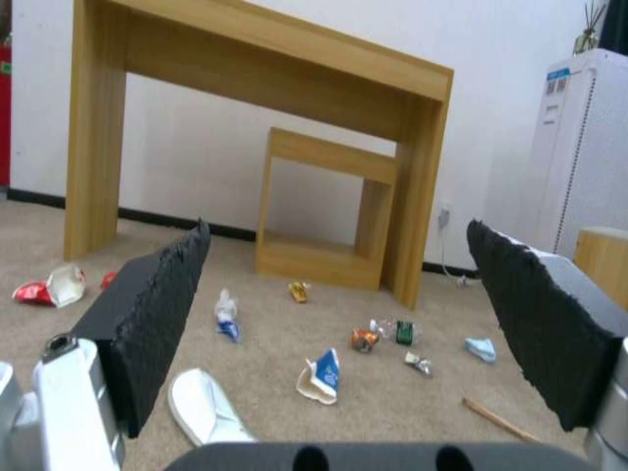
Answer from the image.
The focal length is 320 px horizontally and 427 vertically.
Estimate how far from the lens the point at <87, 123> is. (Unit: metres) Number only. 1.08
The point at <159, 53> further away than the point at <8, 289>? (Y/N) Y.
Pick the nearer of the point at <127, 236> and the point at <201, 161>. point at <127, 236>
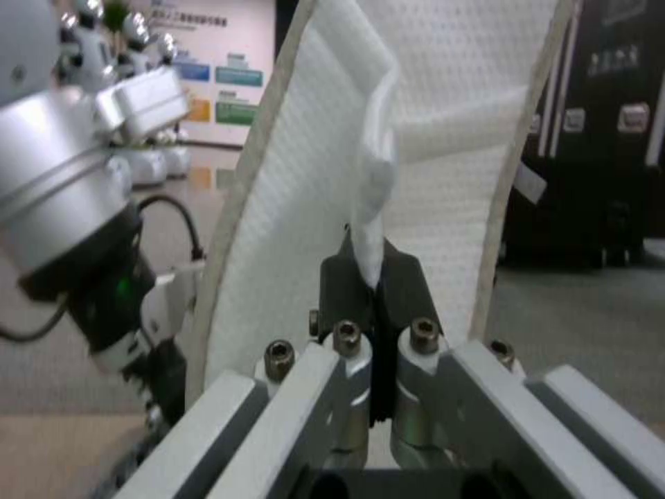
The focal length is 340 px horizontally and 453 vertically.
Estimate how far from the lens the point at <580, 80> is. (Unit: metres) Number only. 2.19
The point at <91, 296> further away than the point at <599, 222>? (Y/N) N.
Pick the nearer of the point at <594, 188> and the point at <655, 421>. point at <655, 421>
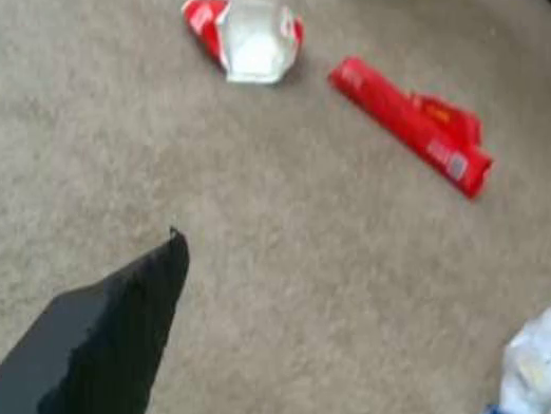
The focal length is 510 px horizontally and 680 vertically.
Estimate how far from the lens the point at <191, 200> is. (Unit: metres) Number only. 0.53
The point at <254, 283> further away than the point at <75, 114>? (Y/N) N.
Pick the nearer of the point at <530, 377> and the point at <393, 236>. point at <530, 377>
